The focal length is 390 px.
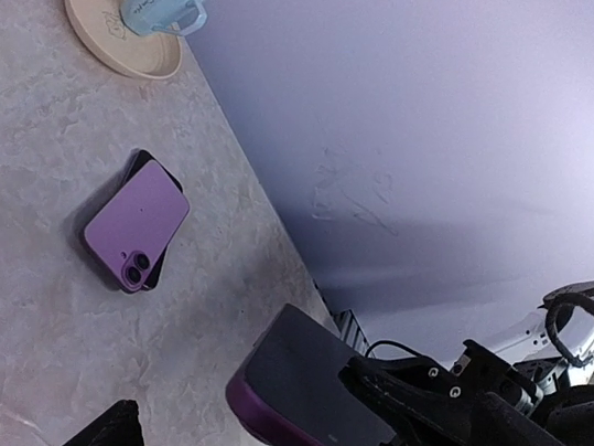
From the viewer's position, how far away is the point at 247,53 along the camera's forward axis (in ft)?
2.108

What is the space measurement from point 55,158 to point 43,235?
7.5 cm

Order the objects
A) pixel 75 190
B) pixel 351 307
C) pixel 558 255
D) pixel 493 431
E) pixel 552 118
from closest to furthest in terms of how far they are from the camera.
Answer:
pixel 493 431
pixel 75 190
pixel 552 118
pixel 558 255
pixel 351 307

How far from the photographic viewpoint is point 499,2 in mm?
493

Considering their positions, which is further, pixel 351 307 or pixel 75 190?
pixel 351 307

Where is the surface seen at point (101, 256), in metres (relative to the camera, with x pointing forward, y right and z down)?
(0.282, -0.155, 0.026)

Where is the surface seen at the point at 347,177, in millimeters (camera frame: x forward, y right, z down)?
(664, 87, -79)

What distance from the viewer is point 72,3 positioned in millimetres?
327

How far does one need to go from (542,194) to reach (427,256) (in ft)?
0.773

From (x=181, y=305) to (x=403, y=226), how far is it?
42.8 centimetres

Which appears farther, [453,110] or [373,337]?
[373,337]

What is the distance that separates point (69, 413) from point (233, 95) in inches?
22.99

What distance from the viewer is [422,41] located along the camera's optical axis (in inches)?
21.80

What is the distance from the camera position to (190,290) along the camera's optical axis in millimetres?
386

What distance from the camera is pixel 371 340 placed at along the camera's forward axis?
2.473 feet

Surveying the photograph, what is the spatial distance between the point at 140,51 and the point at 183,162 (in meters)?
0.167

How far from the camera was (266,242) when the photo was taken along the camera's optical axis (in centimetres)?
56.7

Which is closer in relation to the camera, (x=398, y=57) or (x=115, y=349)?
(x=115, y=349)

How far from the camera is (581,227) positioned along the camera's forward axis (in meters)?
0.563

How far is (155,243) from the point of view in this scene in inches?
13.55

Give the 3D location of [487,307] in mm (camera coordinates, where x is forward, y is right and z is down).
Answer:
(663, 359, 158)

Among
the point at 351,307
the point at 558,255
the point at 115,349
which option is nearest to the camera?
the point at 115,349

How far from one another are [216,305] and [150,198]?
0.448 ft
